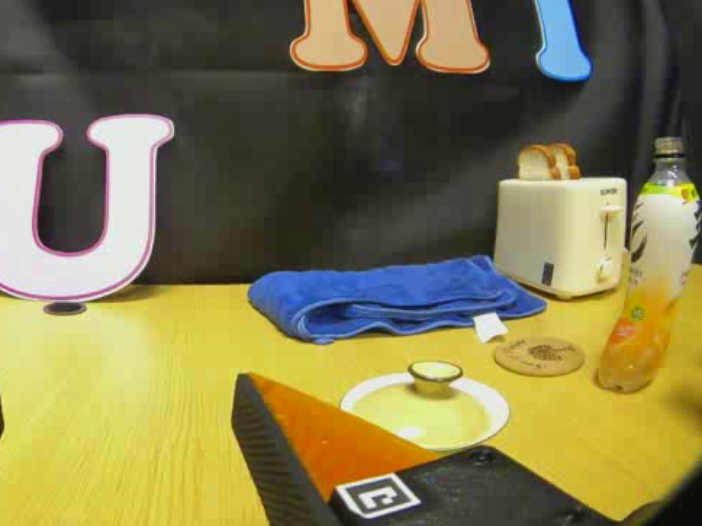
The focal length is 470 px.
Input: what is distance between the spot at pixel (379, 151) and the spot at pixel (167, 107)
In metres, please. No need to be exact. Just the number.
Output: 0.35
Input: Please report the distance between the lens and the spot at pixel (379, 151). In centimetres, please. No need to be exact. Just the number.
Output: 74
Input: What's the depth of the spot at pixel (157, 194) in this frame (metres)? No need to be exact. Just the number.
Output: 0.65
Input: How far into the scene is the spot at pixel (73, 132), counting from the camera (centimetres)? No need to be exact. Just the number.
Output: 59
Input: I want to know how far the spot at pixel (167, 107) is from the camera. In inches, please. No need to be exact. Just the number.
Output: 24
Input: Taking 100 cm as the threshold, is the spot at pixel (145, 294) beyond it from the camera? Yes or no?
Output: No.
